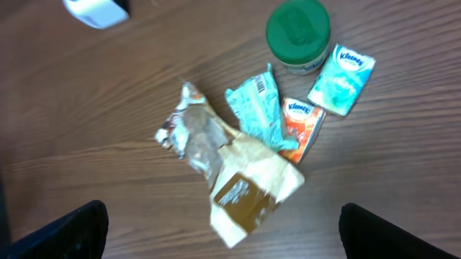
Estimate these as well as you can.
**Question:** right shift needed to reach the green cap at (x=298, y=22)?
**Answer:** Yes

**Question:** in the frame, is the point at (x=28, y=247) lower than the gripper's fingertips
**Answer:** Yes.

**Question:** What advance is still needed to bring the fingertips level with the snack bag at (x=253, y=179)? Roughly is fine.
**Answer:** Close to 6 inches.

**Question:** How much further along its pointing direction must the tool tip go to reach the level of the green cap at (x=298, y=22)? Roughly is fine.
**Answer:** I'd say 8 inches.

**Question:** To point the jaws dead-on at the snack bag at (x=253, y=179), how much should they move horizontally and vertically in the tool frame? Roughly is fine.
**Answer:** The in-plane displacement from the gripper axis to the snack bag at (x=253, y=179) amounts to 1 inch right and 4 inches down.

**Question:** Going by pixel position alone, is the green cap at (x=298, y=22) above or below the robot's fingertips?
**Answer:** The green cap at (x=298, y=22) appears above the robot's fingertips in the photo.

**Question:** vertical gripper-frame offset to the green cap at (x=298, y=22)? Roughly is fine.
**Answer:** Offset is 3 inches up.

